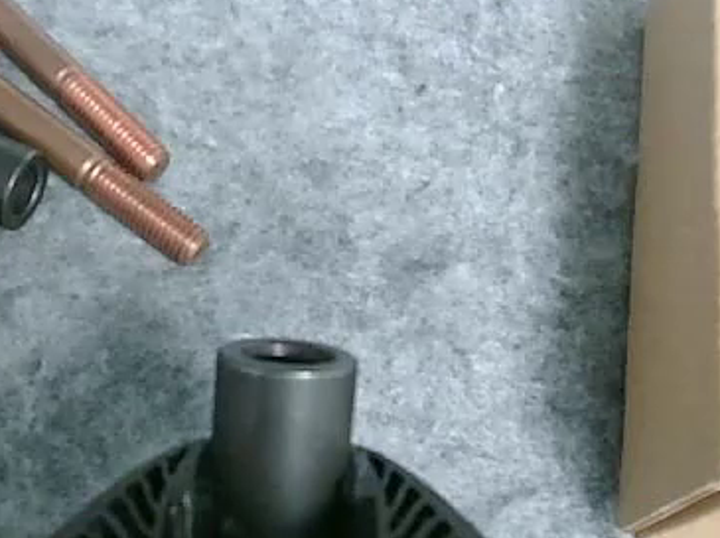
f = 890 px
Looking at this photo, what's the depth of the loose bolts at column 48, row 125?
about 18.5 cm
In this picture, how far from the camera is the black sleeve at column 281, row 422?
about 11.4 cm
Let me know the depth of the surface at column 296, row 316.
about 18.4 cm
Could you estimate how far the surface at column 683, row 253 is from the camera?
about 18.1 cm
